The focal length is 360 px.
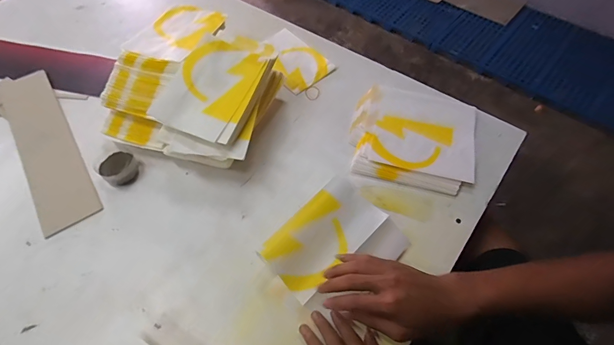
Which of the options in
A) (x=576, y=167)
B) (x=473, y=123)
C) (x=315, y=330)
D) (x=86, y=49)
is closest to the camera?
(x=315, y=330)

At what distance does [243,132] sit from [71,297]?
0.340 metres

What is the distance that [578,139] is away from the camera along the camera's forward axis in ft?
5.006

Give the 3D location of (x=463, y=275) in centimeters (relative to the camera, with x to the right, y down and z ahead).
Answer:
(19.5, 12.8, 44.7)

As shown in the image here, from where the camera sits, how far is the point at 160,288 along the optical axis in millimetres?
513

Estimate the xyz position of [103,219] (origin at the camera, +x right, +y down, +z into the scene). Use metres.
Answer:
(-0.328, 0.076, 0.577)

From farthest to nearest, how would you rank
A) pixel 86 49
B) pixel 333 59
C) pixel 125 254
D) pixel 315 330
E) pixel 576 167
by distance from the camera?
pixel 576 167, pixel 86 49, pixel 333 59, pixel 125 254, pixel 315 330

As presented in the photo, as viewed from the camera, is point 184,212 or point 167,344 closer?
point 167,344

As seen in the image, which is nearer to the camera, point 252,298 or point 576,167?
point 252,298

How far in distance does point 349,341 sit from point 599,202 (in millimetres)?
1378

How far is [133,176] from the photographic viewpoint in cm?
61.5

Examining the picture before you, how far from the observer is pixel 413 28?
77.48 inches

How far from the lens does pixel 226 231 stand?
21.72 inches

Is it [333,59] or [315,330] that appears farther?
[333,59]

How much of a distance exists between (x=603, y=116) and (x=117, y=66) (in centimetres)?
195.8

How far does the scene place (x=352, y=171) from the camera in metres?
0.602

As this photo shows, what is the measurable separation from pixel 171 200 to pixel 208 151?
0.387 feet

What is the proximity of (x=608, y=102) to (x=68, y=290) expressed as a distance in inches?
84.21

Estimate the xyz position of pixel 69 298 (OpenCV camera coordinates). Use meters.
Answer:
(-0.336, 0.179, 0.508)

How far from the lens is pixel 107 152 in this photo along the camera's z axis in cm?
64.7

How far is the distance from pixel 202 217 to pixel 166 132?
0.143m

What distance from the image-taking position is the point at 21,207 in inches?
23.34

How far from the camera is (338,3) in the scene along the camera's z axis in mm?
2160
